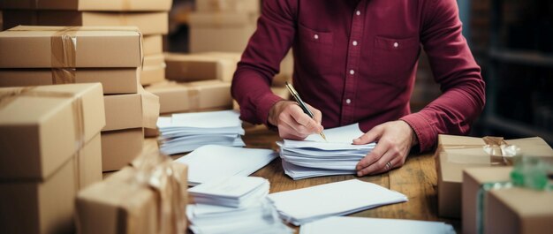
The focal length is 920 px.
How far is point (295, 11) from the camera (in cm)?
234.2
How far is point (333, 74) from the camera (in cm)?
234.5
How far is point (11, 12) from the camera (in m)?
2.249
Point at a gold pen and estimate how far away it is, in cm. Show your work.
Pixel: (302, 104)
Edge pixels: (286, 81), (327, 140)
Apparent size = √((327 - 286)² + (140 - 81)²) = 72 px
Physical size ≈ 15.6 cm
Depth = focal length · physical size / apparent size = 920 · 15.6 / 72 = 199.3 cm
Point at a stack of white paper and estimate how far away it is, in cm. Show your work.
Pixel: (332, 200)
Edge pixels: (276, 206), (405, 195)
Apparent size = √((405 - 276)² + (206 - 195)²) = 129 px
Physical size ≈ 23.9 cm
Depth = focal length · physical size / apparent size = 920 · 23.9 / 129 = 170.4 cm
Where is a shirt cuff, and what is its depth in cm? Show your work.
Pixel: (421, 131)
Edge pixels: (411, 114), (432, 147)
Apparent size = √((432 - 411)² + (147 - 114)²) = 39 px
Physical size ≈ 8.6 cm
Depth = focal length · physical size / apparent size = 920 · 8.6 / 39 = 202.9 cm
